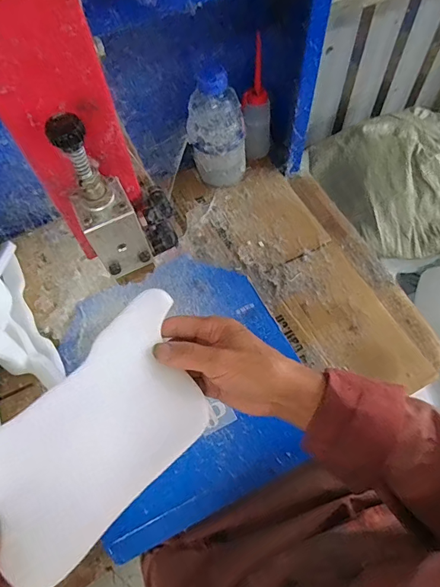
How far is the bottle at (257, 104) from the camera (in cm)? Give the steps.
Endpoints: (256, 34), (267, 155)
Physical span ≈ 18.9 cm
Span in pixels = √((267 − 256)² + (155 − 34)²) = 121 px
Focal length ≈ 400 px
Depth = focal length × physical span ÷ span in pixels = 400 × 18.9 ÷ 121 = 62.5 cm
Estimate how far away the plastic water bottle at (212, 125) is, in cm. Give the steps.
Endpoints: (205, 66), (229, 186)
Physical span ≈ 18.8 cm
Span in pixels = √((229 − 205)² + (186 − 66)²) = 122 px
Depth = focal length × physical span ÷ span in pixels = 400 × 18.8 ÷ 122 = 61.6 cm
